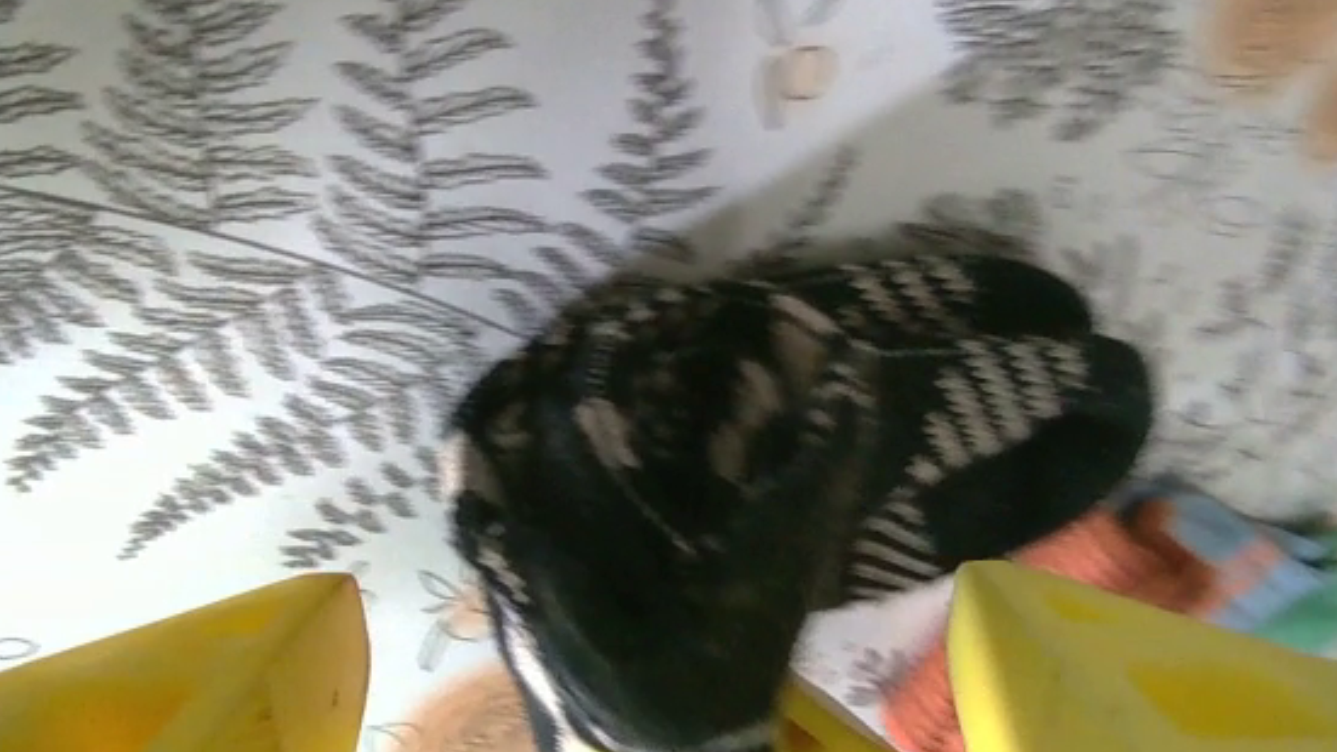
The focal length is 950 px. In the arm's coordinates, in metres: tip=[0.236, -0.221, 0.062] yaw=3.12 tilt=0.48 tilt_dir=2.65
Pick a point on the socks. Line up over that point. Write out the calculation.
Socks: at (780, 464)
Going straight down, the gripper lands at: (579, 467)
Error right in the image ≈ 0.022 m
Error up in the image ≈ -0.004 m
Image right, in the arm's axes = (cos(yaw), sin(yaw)) = (cos(3.12), sin(3.12)) = (-1.000, 0.022)
Image up, in the arm's axes = (-sin(yaw), cos(yaw)) = (-0.022, -1.000)
Move = error right * image right + error up * image up = 0.022 * (-1.000, 0.022) + (-0.004) * (-0.022, -1.000) = (-0.022, 0.004) m
New position = tip + move = (0.236, -0.221) + (-0.022, 0.004) = (0.214, -0.217) m
Length of the move = sqrt((-0.022)^2 + 0.004^2) = 0.022 m
Lined up already (within 0.02 m)? 0.022 >= 0.02, so no
